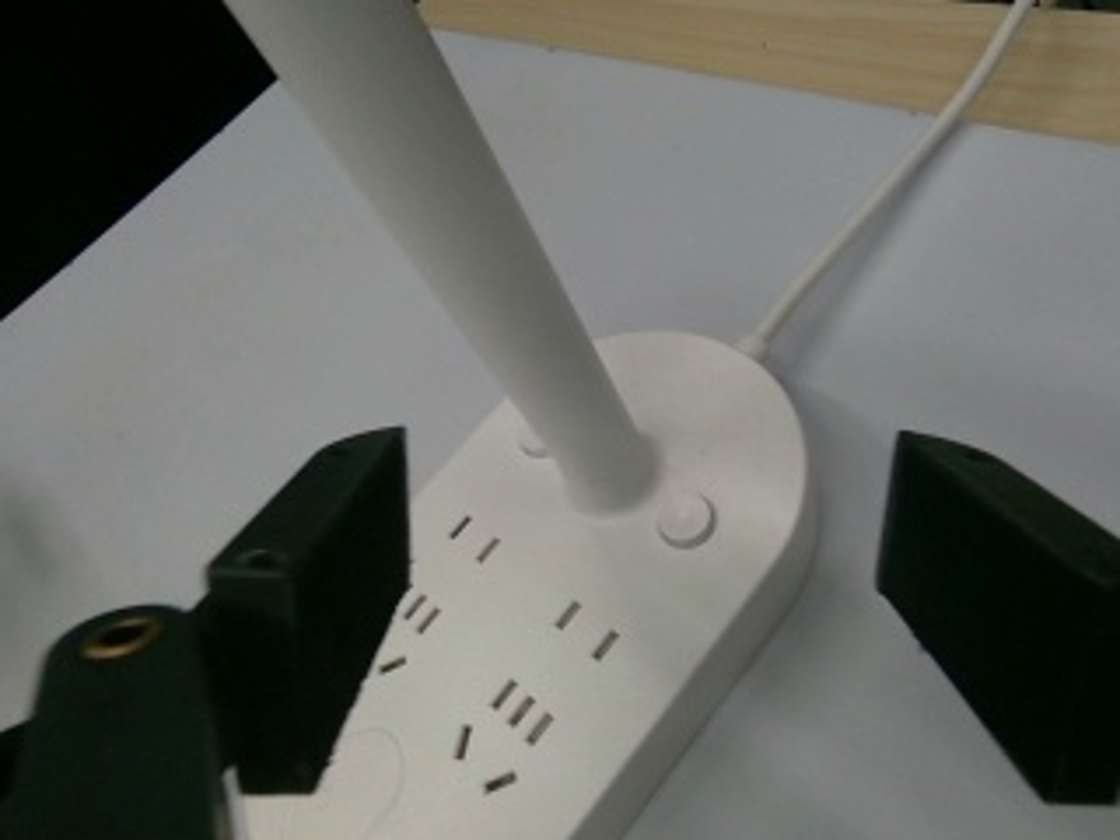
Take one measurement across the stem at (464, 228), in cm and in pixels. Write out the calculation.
True size ≈ 2.1 cm
Endpoints: (413, 265), (513, 195)
Size in the image = √((513 − 413)² + (265 − 195)²) = 122 px
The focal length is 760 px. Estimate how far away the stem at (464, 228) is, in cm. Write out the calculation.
Distance = focal length × true size / size in the image = 760 × 2.1 / 122 = 13.1 cm
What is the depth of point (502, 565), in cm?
20.2
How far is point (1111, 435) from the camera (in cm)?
19.5
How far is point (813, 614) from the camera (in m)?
0.197
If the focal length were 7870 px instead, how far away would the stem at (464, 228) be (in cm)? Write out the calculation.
Distance = focal length × true size / size in the image = 7870 × 2.1 / 122 = 135.5 cm
